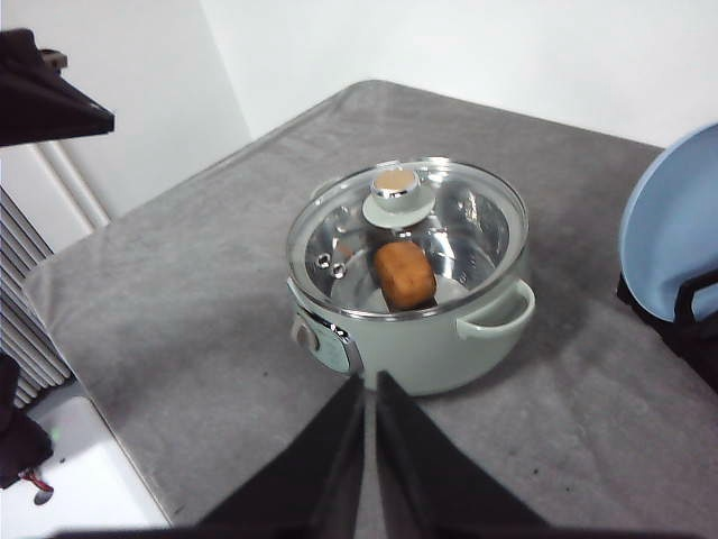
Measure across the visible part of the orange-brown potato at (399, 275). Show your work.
True span ≈ 5.3 cm
Edges: (380, 282), (428, 266)
Span in the image = √((428 − 380)² + (282 − 266)²) = 51 px
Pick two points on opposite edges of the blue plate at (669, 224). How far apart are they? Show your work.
True span ≈ 16.8 cm
Edges: (668, 147), (668, 320)
Span in the image = 320 − 147 = 173 px
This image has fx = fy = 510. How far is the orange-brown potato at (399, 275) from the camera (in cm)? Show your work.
Depth = focal length × true span ÷ span in the image = 510 × 5.3 ÷ 51 = 53.0 cm
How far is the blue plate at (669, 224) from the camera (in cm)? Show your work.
Depth = focal length × true span ÷ span in the image = 510 × 16.8 ÷ 173 = 49.5 cm
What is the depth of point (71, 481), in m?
0.554
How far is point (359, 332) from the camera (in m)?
0.443
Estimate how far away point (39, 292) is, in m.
0.769
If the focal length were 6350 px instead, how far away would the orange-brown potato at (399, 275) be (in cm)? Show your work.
Depth = focal length × true span ÷ span in the image = 6350 × 5.3 ÷ 51 = 659.9 cm
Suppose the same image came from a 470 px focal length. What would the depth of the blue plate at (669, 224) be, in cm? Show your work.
Depth = focal length × true span ÷ span in the image = 470 × 16.8 ÷ 173 = 45.6 cm
